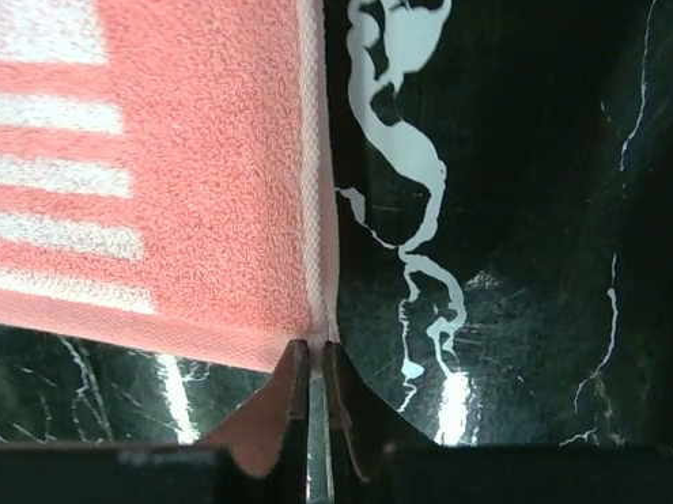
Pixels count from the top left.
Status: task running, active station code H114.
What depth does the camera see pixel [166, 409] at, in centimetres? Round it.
About 21 cm.
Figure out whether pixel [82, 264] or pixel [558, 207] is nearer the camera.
That would be pixel [558, 207].
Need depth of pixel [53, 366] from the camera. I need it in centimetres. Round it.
Approximately 21 cm.
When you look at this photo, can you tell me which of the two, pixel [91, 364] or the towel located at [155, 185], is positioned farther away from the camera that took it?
Pixel [91, 364] is further away.
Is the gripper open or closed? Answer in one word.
Closed
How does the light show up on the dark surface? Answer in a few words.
As bright, glossy reflections
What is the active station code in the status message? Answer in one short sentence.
The active station code is H114.
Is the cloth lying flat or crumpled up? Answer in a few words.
Lying mostly flat
